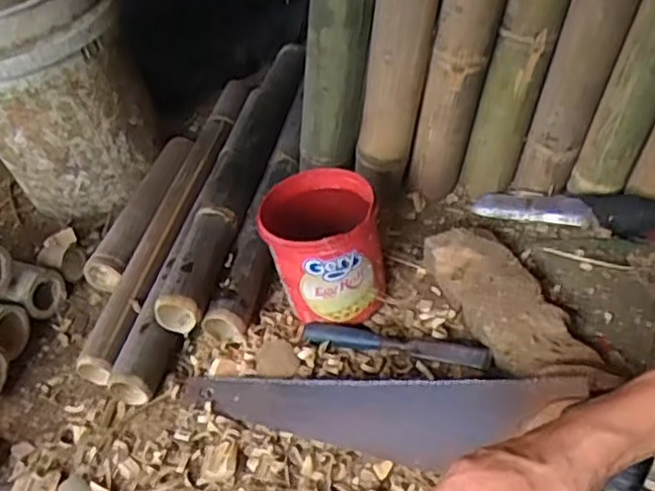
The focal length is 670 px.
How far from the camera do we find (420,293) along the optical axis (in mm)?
879

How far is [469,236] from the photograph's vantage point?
0.860 metres

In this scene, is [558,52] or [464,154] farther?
[464,154]

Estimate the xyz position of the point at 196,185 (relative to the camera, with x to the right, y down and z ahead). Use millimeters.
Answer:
(-206, -95, 1060)

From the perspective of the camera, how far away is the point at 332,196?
85.1 cm

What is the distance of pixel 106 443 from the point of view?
0.783 meters

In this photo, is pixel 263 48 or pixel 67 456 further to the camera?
pixel 263 48

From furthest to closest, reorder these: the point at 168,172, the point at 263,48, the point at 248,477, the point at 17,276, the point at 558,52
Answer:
the point at 263,48 > the point at 168,172 > the point at 17,276 > the point at 558,52 > the point at 248,477

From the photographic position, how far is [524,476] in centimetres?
39.4

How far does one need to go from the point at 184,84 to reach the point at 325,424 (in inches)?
32.45

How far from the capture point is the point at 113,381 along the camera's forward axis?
0.790 m

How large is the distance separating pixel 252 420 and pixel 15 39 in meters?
0.590

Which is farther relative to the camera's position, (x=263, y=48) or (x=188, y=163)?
(x=263, y=48)

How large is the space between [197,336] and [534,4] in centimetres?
58.4

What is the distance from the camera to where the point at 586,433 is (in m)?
0.393

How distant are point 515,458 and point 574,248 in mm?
539

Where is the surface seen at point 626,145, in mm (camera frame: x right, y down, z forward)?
(392, -131, 886)

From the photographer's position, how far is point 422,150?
94.8cm

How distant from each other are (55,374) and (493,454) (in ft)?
2.171

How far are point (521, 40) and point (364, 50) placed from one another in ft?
0.614

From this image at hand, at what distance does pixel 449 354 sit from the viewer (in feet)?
2.570

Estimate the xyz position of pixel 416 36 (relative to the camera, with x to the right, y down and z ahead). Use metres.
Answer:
(0.107, -0.250, 0.807)

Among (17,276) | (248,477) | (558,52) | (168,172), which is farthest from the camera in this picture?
(168,172)
